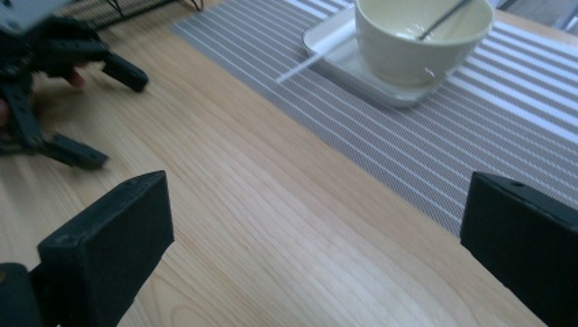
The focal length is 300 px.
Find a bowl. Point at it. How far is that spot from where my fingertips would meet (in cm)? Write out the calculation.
Where the fingertips would meet: pixel (311, 180), depth ~ 11.2 cm
Bowl: pixel (411, 61), depth ~ 25.3 cm
Ahead = object depth - fingertip depth = 25.3 - 11.2 = 14.1 cm
Right of the fingertips ~ 9.6 cm
Down from the fingertips ~ -9.3 cm
Straight-line distance = sqrt(ahead**2 + right**2 + down**2) = sqrt(14.1**2 + 9.6**2 + (-9.3)**2) = 19.4 cm
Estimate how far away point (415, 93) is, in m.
0.285
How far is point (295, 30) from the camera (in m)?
0.363
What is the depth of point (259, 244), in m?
0.209
